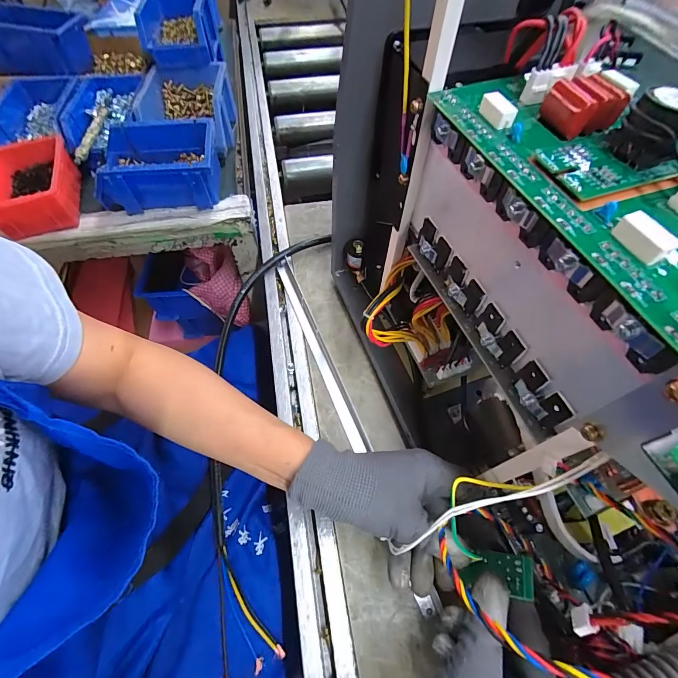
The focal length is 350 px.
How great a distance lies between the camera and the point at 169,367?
0.990 ft

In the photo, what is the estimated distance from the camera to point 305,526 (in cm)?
32.5

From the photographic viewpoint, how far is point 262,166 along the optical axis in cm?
61.0

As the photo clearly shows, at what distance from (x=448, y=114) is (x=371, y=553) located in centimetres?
34.1

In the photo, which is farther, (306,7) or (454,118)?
(306,7)

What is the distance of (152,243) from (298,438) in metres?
0.382

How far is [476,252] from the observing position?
9.58 inches

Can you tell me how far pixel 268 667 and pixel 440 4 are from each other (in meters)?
0.531

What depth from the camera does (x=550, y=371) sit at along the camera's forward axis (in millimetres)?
212

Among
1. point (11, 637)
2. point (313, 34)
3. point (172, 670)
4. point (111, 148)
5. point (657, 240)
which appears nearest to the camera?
point (657, 240)

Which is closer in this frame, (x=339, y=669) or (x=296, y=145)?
(x=339, y=669)

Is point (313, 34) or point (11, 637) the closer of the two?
point (11, 637)

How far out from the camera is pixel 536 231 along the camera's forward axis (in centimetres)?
18.1

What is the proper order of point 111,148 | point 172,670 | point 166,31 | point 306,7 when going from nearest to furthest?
point 172,670, point 111,148, point 166,31, point 306,7

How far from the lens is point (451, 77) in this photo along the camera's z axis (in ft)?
0.760

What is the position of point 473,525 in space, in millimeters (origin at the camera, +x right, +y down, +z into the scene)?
(116, 162, 303)

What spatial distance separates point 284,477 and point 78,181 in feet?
1.753

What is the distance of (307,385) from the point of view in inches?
15.37

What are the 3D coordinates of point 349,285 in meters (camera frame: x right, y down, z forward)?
(0.014, -0.068, 0.451)

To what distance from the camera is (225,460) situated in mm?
296

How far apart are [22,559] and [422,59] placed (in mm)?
385

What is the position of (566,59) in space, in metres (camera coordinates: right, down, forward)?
(0.131, -0.161, 0.201)

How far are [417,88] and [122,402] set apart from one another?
332 mm
